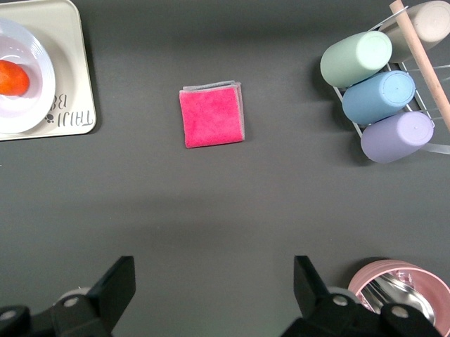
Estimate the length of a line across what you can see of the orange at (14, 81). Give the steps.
Actual span ≈ 6.1 cm
Opposite edges: (14, 63), (14, 95)
Span in the image = 95 − 63 = 32 px
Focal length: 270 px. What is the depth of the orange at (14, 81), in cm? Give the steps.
Depth = focal length × actual span ÷ span in the image = 270 × 6.1 ÷ 32 = 51.5 cm
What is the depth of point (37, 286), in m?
0.659
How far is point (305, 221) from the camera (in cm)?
58.5
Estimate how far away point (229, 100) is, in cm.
53.0
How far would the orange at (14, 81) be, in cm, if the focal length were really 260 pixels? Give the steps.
Depth = focal length × actual span ÷ span in the image = 260 × 6.1 ÷ 32 = 49.6 cm
